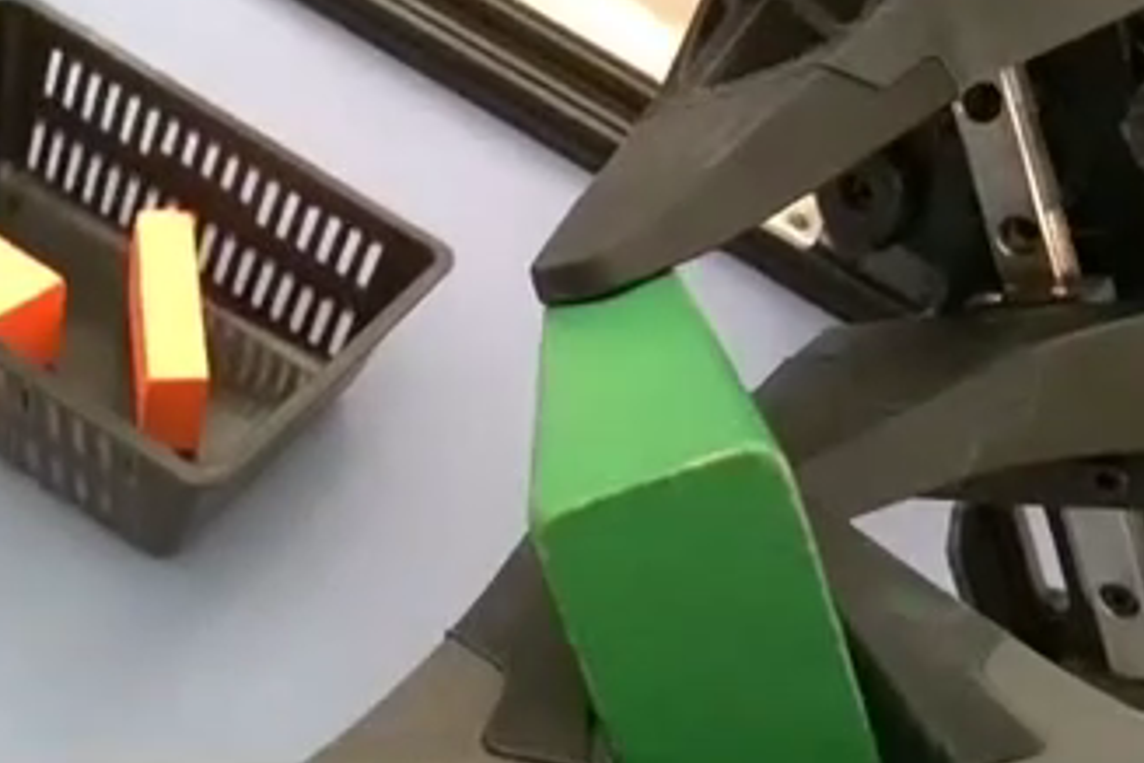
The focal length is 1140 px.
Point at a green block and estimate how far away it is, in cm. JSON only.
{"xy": [676, 544], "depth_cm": 6.4}
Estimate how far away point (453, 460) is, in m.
0.333
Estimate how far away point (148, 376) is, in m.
0.270
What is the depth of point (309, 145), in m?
0.417
